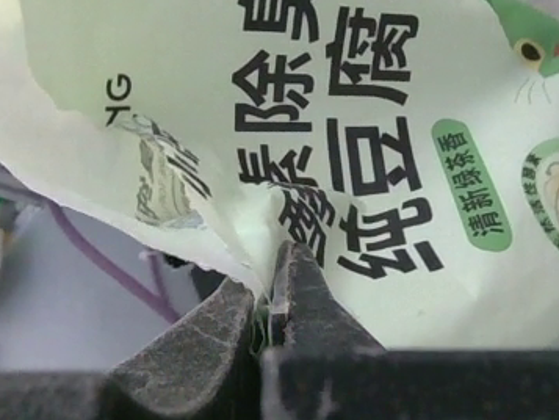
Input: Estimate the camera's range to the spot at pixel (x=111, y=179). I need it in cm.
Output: Approximately 15.3 cm.
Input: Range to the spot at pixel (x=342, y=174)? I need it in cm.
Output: Approximately 16.9 cm.
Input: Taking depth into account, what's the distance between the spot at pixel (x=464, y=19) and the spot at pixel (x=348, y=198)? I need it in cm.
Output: Approximately 6.4 cm.
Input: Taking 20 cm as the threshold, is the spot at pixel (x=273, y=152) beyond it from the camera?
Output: No.
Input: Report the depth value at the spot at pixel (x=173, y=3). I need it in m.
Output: Approximately 0.161 m.
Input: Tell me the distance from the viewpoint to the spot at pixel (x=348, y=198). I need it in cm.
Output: Approximately 16.7 cm.
